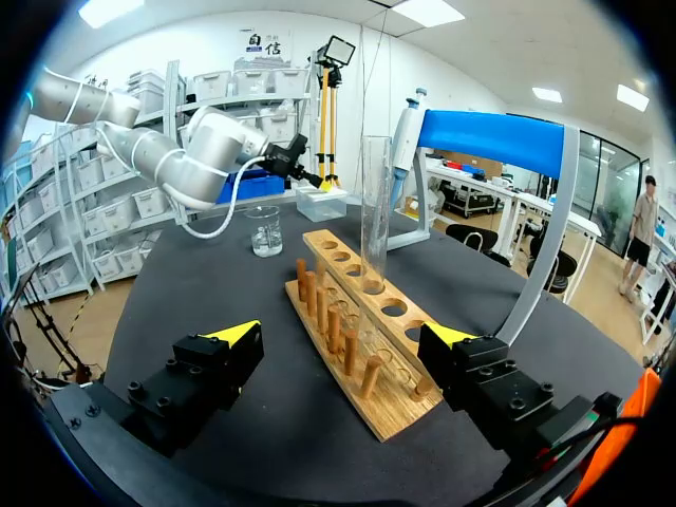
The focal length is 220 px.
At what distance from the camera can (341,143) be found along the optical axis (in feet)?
7.767

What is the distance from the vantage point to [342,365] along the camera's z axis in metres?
0.192

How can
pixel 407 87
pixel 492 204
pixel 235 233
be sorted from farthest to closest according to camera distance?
1. pixel 492 204
2. pixel 407 87
3. pixel 235 233

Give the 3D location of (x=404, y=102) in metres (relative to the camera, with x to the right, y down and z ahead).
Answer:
(0.837, -1.957, 2.499)

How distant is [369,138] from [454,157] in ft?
11.030

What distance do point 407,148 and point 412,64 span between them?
10.725 ft

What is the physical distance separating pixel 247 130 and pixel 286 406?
48.8 cm

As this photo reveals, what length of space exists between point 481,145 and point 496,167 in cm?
355.6

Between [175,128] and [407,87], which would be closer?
[175,128]

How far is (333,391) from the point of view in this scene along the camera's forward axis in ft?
0.589

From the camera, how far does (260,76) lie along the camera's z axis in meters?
1.284

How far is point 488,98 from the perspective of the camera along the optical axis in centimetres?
323.3

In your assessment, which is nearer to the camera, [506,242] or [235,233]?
[235,233]

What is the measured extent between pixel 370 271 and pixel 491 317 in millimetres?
219

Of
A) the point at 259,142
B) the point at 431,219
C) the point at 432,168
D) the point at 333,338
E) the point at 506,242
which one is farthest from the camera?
the point at 431,219

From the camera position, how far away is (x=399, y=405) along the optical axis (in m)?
0.152

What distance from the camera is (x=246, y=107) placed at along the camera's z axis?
1.590m

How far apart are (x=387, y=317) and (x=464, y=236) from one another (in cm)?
110.5

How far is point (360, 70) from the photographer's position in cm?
204.0

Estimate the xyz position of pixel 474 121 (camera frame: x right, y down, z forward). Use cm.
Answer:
(17.9, -16.9, 22.8)

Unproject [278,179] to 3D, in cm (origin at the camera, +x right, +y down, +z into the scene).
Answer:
(-51.0, -53.8, 166.7)

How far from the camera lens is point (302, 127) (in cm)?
194.6

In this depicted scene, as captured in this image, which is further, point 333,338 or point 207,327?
point 207,327
